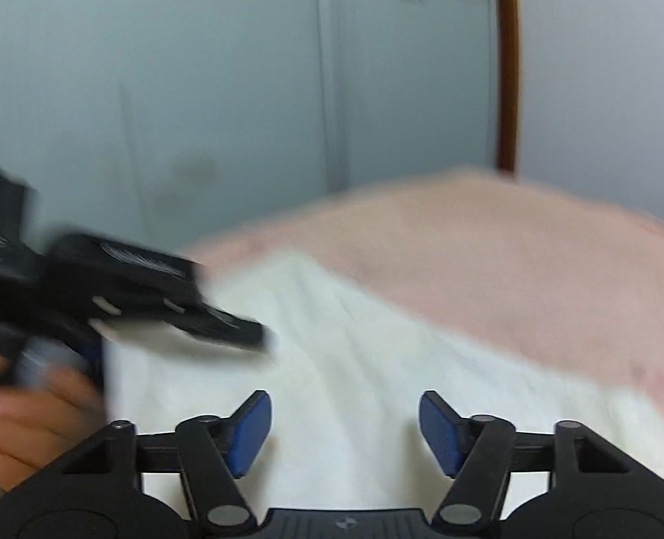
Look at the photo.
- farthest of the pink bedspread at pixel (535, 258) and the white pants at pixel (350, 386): the pink bedspread
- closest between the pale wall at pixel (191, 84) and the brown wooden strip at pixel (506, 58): the pale wall
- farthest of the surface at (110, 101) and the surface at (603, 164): the surface at (603, 164)
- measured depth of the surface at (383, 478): 5.7 inches
